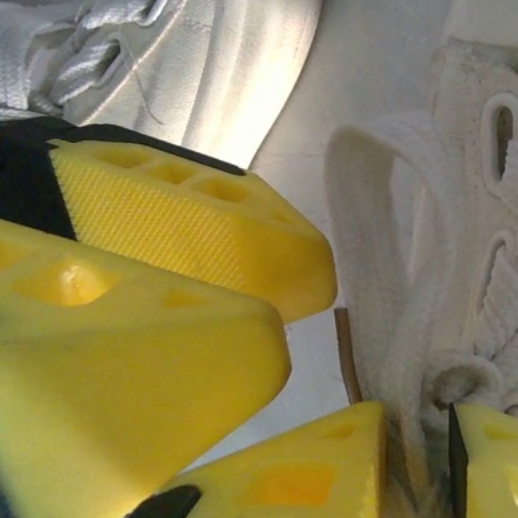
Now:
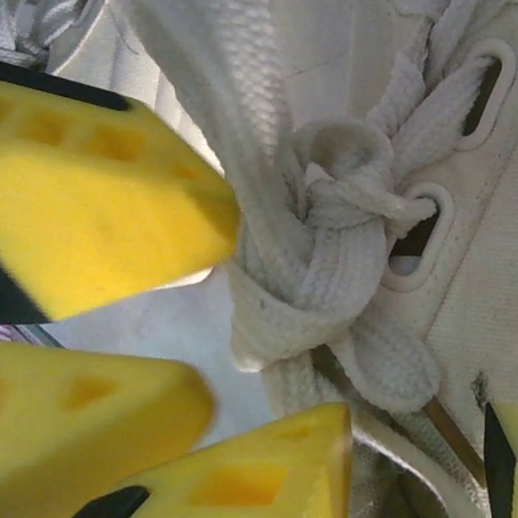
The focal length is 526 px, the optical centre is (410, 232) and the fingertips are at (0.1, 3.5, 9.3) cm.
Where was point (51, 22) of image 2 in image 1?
[69, 80]
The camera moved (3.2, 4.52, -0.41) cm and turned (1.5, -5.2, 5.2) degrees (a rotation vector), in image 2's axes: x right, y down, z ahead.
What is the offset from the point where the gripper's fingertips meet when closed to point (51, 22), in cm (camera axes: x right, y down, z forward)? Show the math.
In image 1: (69, 80)
Lens distortion: small
Without the rotation = (69, 80) rotated by (-1.5, 5.2, -5.2) degrees = (124, 130)
Shift in y = 130 - 22 = 108 px
Pixels from centre = 130 - 232 = -102 px
Depth = (focal length × move down - pixels from centre × move ahead) / shift = (526 × 4.52 - (-102) × (-0.41)) / 108 = (2377.52 - 41.82) / 108 = 2335.7 / 108 = 21.6 cm
Right of the camera ≈ -14.9 cm
Down from the camera ≈ -8.8 cm
From the fingertips = (right, down, depth) - fingertips = (-14.9, -8.8, 21.6) - (0.1, 3.5, 9.3) = (-15.0, -12.3, 12.3) cm
Between the fingers? no
